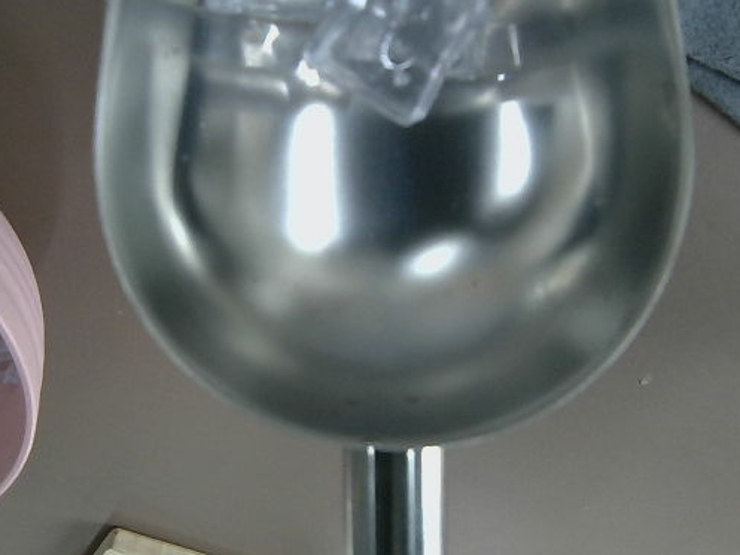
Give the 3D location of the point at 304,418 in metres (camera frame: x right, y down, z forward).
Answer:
(-0.010, 0.021, 0.104)

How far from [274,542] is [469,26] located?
419 millimetres

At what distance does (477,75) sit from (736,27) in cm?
19.9

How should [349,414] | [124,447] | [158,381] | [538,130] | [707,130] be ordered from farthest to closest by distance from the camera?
[124,447], [158,381], [707,130], [538,130], [349,414]

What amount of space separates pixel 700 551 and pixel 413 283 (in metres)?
0.492

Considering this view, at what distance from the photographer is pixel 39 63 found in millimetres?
271

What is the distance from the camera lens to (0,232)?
0.252 meters

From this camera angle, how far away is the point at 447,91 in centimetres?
12.5

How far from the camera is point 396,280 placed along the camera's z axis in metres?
0.119

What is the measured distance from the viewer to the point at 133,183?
0.112m

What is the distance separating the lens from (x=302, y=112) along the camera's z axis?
120mm

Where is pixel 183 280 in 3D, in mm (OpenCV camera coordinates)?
(-31, 0, 113)

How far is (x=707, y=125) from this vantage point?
313mm

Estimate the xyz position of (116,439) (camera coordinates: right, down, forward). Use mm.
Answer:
(-150, 96, 401)

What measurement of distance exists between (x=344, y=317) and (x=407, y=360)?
0.013 metres

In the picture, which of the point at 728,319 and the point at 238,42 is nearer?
the point at 238,42

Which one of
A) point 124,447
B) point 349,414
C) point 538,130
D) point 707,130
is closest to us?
point 349,414

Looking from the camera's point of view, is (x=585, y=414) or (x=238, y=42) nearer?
(x=238, y=42)

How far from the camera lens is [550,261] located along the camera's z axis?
12.5 centimetres

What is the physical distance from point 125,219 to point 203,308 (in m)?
0.019

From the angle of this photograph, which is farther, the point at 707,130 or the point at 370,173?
the point at 707,130

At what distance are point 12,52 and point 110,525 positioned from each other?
31.2cm

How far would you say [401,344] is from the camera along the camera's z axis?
0.374 ft
